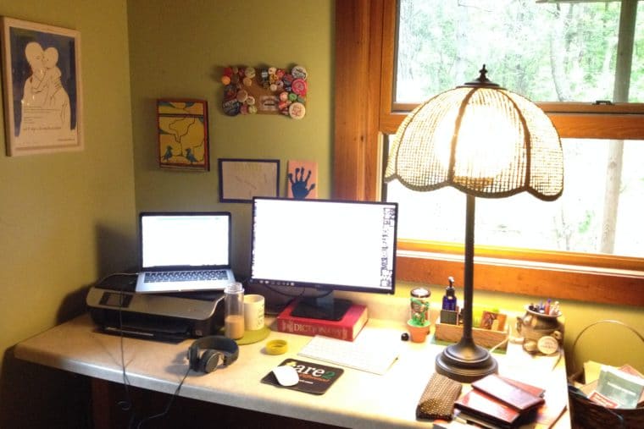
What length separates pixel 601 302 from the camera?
5.91 ft

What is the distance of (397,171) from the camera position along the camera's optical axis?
60.5 inches

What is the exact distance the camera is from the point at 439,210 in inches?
80.0

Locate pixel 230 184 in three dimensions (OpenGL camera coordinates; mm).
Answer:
(-330, 107, -2141)

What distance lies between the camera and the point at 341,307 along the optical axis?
195 cm

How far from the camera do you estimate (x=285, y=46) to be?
201 centimetres

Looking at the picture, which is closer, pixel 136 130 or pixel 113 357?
pixel 113 357

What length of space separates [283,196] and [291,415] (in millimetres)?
862

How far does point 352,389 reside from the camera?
1.51 meters

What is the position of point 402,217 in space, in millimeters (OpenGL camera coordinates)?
(284, -12, -2072)

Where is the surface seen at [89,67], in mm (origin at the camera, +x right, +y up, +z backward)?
(-782, 496, -1987)

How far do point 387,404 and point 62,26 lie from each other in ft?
4.90

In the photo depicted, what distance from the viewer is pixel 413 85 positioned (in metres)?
1.97

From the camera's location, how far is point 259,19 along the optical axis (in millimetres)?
2020

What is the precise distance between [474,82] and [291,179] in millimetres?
779

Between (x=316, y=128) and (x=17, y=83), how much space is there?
0.92 m

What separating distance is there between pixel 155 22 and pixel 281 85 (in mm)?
539

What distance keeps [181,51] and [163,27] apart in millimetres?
107

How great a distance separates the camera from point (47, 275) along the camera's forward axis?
187 cm
